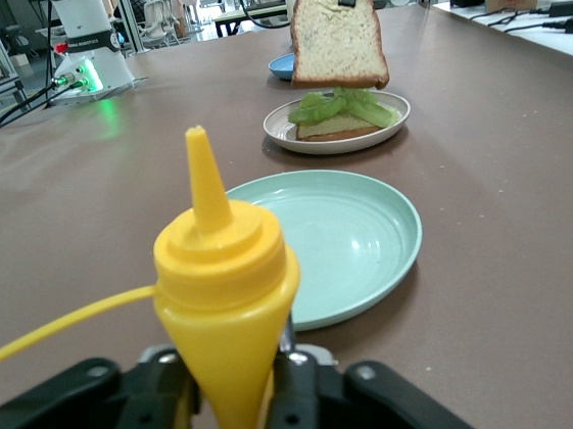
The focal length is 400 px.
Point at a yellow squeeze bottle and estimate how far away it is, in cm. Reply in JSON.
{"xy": [229, 273], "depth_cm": 9.3}
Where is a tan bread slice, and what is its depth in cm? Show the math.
Location: (337, 40)
Edges: (292, 37), (380, 37)
Apparent size = 380 - 292 = 88 px
Real size: about 11.0 cm
Distance from the camera = focal length * real size / apparent size = 400 * 11.0 / 88 = 50.0 cm
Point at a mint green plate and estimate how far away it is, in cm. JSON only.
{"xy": [353, 230], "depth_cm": 33.7}
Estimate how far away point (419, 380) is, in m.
0.218
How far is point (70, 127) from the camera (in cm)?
81.0
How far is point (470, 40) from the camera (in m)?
0.886
